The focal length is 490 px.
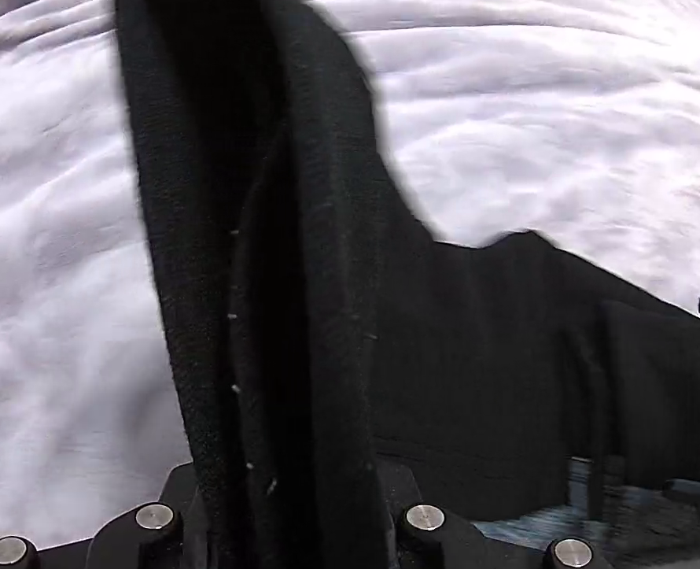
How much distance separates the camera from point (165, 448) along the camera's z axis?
218 mm

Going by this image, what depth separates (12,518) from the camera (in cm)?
17.9

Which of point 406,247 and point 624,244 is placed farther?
point 624,244

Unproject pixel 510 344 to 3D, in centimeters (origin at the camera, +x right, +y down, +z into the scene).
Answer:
(9.6, 3.4, 27.5)

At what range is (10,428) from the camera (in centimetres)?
19.7

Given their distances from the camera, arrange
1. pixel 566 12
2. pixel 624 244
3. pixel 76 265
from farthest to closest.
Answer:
pixel 566 12 → pixel 624 244 → pixel 76 265

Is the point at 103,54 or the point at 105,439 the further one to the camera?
the point at 103,54

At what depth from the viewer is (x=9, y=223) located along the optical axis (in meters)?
0.237

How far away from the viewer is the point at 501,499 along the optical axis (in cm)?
23.2

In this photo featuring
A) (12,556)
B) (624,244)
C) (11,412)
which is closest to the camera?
(12,556)

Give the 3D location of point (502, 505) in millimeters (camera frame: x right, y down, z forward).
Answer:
(84, 115, 231)

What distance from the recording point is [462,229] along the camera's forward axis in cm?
31.7

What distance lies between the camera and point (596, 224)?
1.155 ft

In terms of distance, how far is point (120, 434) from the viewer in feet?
0.704

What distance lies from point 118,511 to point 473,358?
206mm

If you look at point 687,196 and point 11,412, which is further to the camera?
point 687,196

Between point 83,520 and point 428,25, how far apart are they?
0.473 meters

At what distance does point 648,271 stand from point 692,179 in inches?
6.84

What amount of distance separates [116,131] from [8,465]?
0.220 m

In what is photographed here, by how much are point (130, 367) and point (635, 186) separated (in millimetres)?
428

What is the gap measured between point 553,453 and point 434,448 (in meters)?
0.072

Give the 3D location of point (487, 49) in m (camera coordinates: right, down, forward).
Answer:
(0.134, -0.218, 0.406)

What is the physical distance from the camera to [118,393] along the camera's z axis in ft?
0.730
